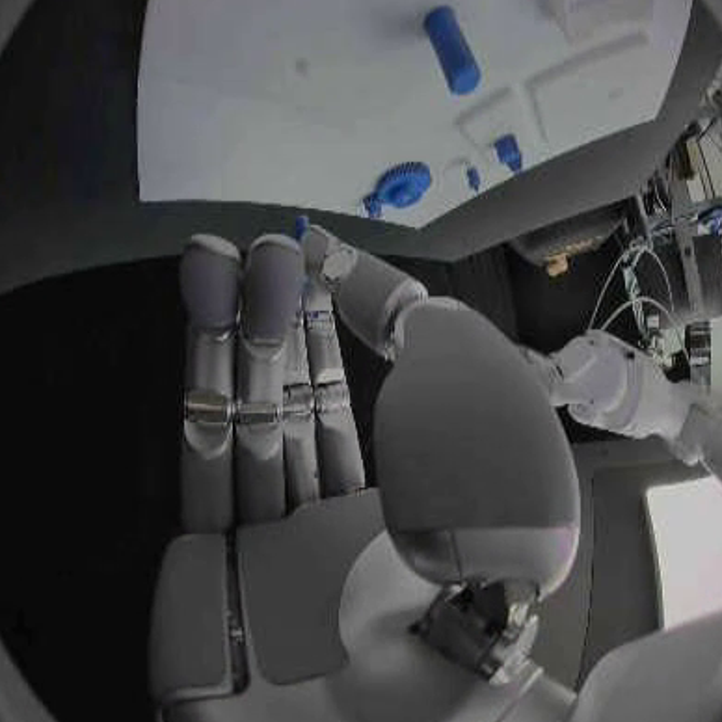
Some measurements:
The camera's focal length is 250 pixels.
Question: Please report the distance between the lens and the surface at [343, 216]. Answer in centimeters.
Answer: 31.0

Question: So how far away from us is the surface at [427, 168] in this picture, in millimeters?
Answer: 226

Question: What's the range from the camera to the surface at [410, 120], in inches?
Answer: 6.4

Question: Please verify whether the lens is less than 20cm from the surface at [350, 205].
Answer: no

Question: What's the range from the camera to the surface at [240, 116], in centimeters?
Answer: 11.7

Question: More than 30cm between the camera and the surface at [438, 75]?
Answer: no

